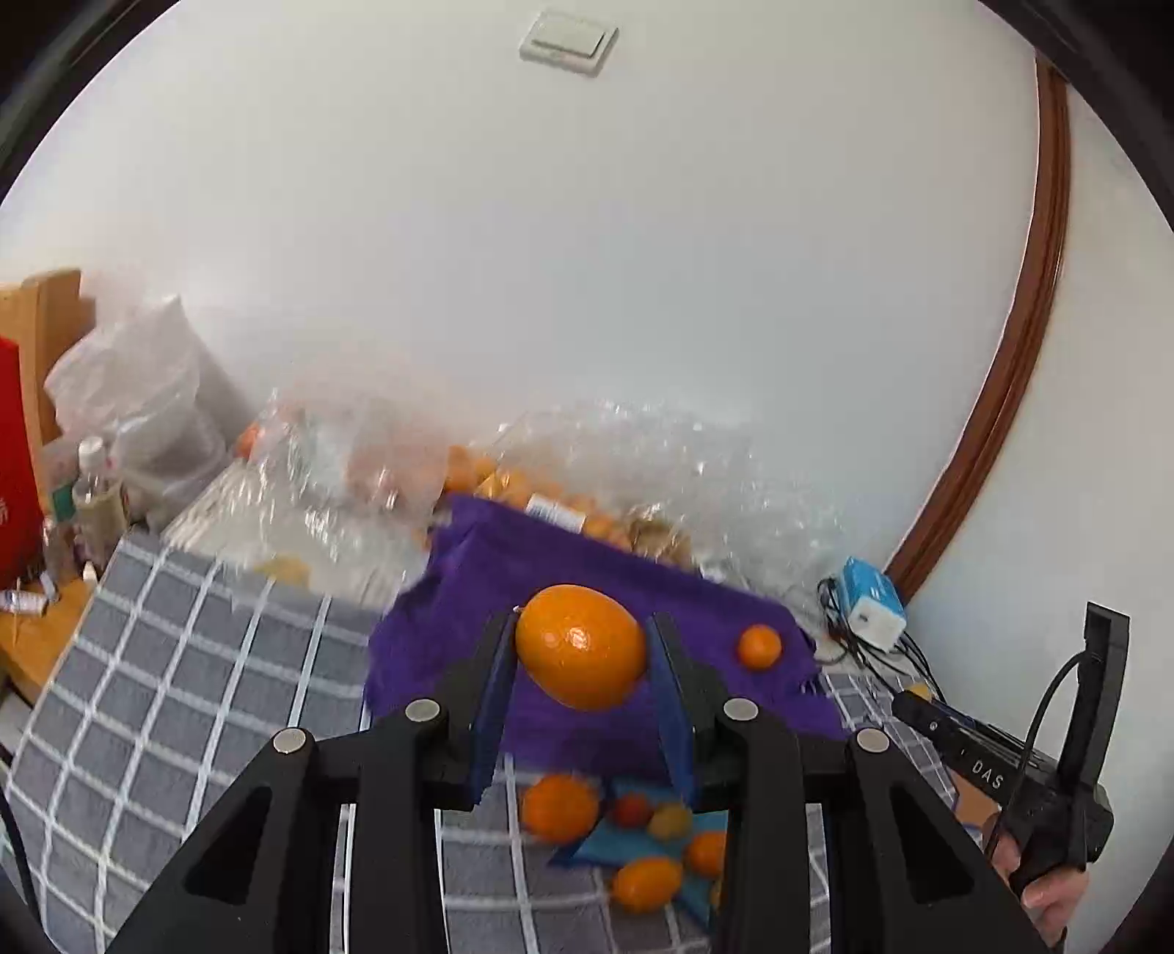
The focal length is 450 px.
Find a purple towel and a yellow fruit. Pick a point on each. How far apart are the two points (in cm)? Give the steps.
Purple towel: pixel (495, 558), depth: about 35.0 cm
Yellow fruit: pixel (580, 643), depth: about 10.5 cm
Offset in the image plane: about 6.7 cm
Depth offset = 35.0 - 10.5 = 24.5 cm
Straight-line distance = sqrt(offset in the image plane^2 + depth offset^2) = sqrt(6.7^2 + 24.5^2) = 25.4 cm
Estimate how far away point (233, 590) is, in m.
0.224
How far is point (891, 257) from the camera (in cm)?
42.0
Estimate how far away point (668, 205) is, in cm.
39.2
